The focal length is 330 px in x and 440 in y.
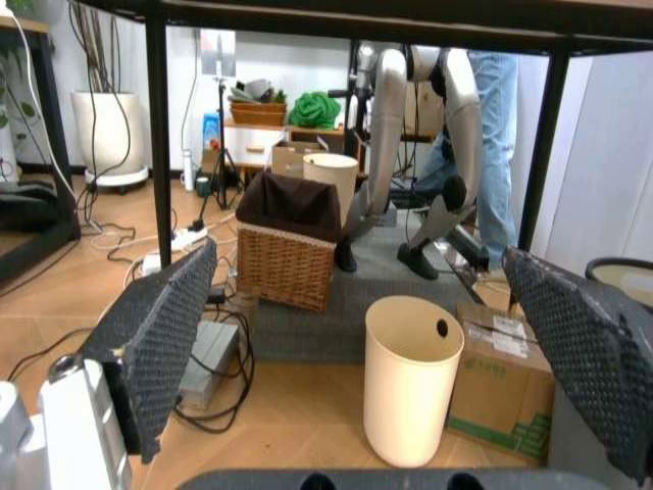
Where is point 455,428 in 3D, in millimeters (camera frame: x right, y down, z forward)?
(350, 364, 870)

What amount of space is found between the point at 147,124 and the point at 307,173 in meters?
1.783

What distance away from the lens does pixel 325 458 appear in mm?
808

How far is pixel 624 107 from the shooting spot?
4.061ft

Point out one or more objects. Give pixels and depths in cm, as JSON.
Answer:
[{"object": "cream plastic bucket", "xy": [411, 379], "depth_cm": 69.0}, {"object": "wicker basket", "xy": [288, 254], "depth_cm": 102.7}]

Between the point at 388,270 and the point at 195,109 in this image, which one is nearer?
the point at 388,270

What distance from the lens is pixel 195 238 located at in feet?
5.721

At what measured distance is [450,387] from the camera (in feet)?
2.407

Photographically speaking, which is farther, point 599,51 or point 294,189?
point 294,189

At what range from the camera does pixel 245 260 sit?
103.7cm

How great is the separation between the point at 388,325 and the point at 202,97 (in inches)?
89.04

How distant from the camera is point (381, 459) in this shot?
808 mm

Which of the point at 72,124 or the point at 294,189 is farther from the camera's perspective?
the point at 72,124

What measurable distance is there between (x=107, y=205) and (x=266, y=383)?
1.752 m

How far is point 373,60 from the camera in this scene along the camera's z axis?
3.789ft

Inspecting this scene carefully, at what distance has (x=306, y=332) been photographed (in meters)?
1.043

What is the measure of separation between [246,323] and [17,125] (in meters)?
2.510

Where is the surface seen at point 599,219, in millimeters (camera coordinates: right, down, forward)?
(1147, -79, 1358)
